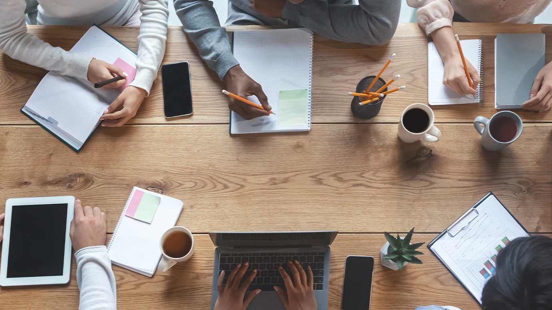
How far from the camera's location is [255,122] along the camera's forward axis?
1.23 meters

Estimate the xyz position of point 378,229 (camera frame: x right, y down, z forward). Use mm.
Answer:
(283, 207, 1139)

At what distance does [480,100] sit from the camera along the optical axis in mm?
1209

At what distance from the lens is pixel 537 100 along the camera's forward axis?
1.17 meters

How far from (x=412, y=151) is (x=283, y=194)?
391 millimetres

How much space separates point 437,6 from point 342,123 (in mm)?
461

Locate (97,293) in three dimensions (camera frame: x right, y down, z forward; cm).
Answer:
(-45, 35, 106)

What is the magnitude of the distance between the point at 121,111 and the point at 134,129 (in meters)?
0.07

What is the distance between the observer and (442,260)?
1.11 meters

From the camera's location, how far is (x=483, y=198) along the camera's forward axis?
3.76ft

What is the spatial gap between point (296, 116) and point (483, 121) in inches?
20.6

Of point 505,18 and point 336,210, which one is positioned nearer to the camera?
point 336,210

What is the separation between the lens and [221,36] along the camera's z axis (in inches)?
49.3

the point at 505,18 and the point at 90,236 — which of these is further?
the point at 505,18

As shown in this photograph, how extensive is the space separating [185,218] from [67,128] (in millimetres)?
445

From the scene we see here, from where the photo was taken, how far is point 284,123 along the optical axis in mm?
1221

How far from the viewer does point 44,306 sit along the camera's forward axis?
1113mm

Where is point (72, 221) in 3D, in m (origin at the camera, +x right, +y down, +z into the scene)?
(-0.56, 0.18, 1.16)

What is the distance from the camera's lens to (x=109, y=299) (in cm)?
108

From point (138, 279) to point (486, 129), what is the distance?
1.03 m

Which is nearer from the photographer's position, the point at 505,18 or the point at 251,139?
the point at 251,139
